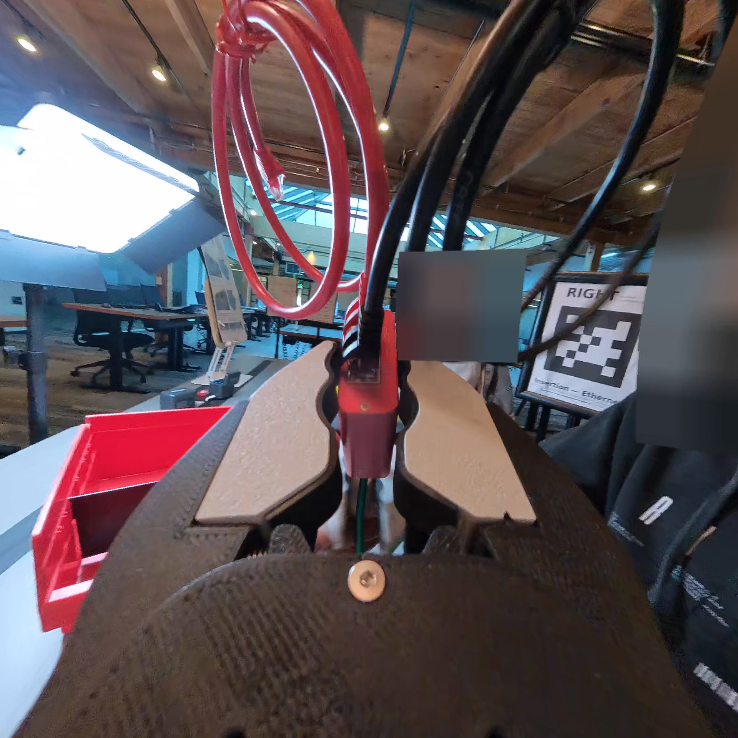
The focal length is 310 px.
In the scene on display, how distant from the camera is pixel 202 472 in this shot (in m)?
0.072

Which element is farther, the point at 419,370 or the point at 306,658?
the point at 419,370

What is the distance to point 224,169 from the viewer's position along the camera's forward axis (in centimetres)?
16.3

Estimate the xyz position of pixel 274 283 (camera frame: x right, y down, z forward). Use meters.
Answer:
(-0.758, -0.684, 2.489)

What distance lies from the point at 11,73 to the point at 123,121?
3.450ft

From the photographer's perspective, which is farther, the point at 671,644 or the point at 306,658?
the point at 671,644

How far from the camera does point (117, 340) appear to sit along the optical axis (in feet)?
9.718

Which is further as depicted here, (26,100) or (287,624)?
(26,100)

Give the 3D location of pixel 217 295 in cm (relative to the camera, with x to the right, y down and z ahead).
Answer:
(-52.5, -25.5, 107.2)

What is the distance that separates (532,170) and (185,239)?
5.381 metres

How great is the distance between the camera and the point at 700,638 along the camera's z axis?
238mm

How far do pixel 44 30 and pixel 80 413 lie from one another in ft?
12.971

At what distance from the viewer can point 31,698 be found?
0.731 feet

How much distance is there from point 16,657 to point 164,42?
4.912m

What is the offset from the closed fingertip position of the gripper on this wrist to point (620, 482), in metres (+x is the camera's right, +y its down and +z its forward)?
(0.288, 0.138, 0.209)

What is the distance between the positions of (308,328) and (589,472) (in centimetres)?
325.5

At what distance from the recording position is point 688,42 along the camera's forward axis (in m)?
2.275

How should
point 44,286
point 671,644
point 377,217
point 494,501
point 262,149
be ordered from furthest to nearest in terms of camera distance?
point 44,286 → point 671,644 → point 262,149 → point 377,217 → point 494,501

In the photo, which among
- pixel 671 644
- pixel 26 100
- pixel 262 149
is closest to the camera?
pixel 262 149

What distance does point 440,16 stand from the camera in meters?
2.495

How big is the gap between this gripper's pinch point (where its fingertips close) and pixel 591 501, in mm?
390

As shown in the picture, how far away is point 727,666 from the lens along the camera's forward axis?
0.730 feet

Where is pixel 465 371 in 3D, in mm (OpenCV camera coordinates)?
(337, 9, 1078)

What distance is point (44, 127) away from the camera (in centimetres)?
36.1

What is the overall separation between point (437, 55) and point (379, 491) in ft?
13.396

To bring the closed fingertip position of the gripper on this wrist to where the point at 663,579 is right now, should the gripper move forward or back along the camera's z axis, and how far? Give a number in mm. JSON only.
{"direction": "forward", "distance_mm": 126}

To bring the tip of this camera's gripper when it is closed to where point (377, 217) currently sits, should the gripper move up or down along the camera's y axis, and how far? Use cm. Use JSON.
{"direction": "up", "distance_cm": 3.9}
